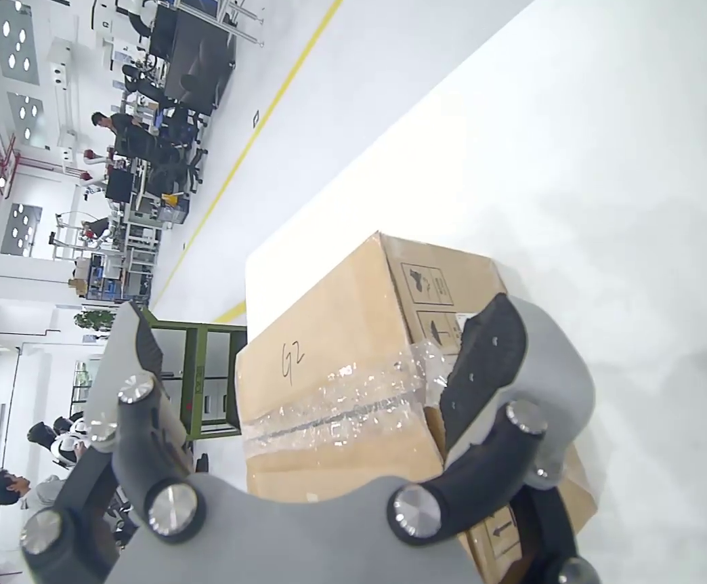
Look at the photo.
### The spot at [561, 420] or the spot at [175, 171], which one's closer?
the spot at [561, 420]

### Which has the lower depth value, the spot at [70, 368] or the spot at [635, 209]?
the spot at [635, 209]

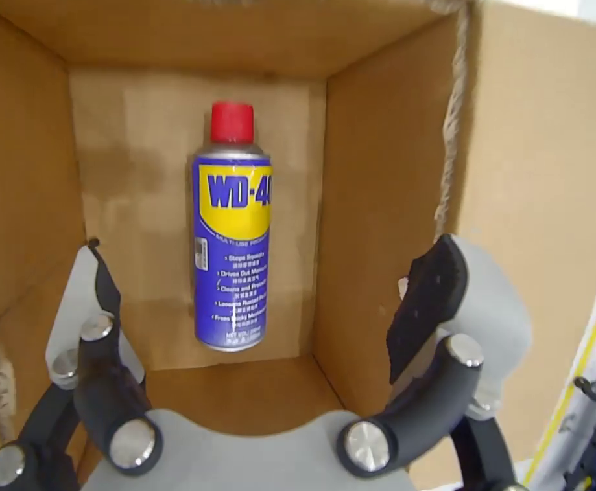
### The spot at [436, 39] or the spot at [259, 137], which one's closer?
the spot at [436, 39]

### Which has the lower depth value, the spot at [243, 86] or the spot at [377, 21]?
the spot at [377, 21]

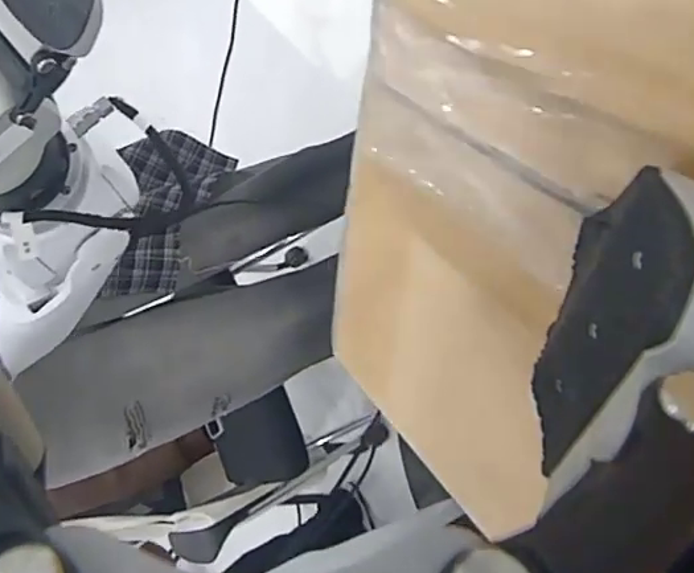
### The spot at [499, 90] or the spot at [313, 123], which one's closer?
the spot at [499, 90]

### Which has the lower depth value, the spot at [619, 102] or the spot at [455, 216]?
the spot at [619, 102]

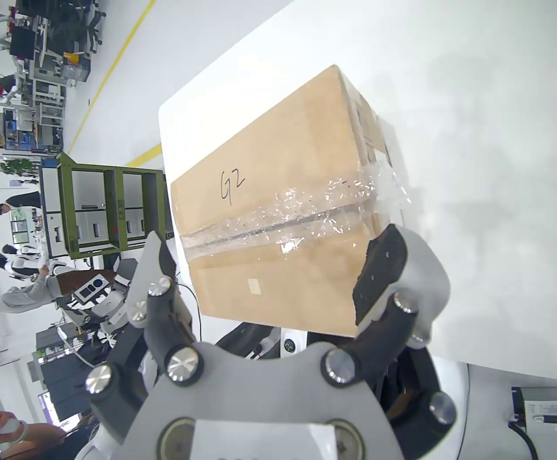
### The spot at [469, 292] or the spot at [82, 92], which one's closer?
the spot at [469, 292]

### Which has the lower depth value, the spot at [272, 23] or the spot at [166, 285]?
the spot at [166, 285]

